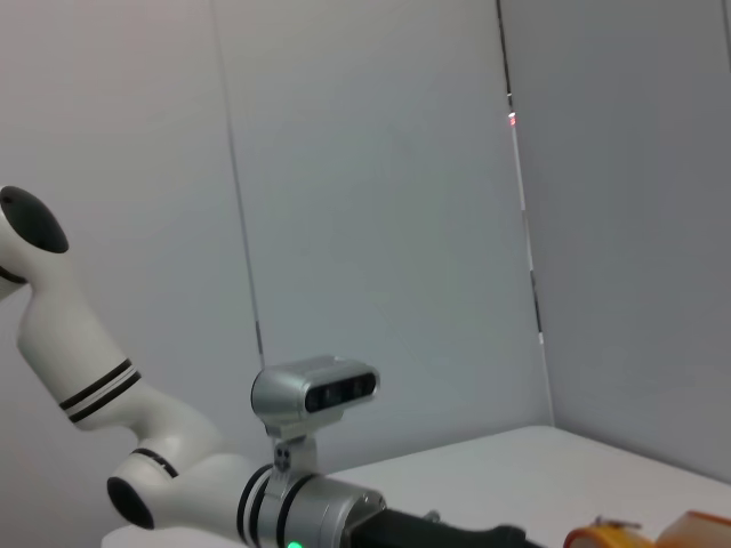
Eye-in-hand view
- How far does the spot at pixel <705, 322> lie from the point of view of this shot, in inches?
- about 29.9in
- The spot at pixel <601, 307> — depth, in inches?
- about 35.9in
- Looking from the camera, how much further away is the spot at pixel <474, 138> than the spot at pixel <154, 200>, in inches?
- about 5.6in
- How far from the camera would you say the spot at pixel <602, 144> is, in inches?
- about 33.9in
